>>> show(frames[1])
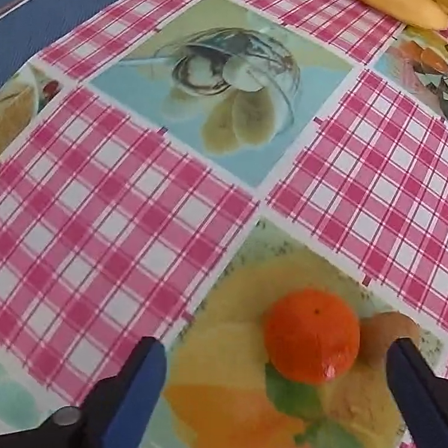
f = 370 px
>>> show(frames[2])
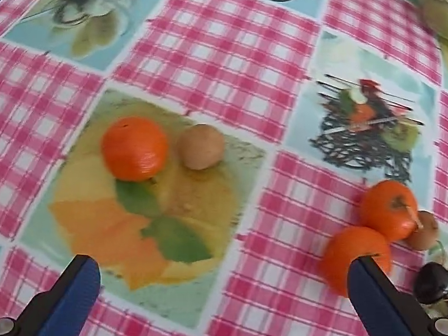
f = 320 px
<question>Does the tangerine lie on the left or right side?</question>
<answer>Left.</answer>
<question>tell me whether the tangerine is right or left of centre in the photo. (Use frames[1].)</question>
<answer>Right.</answer>
